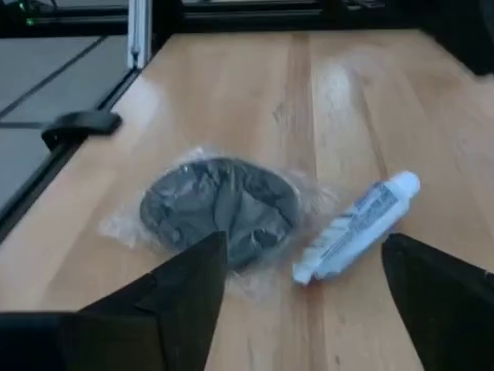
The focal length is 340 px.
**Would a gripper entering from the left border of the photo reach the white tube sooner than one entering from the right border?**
no

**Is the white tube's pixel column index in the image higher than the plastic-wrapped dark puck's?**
yes

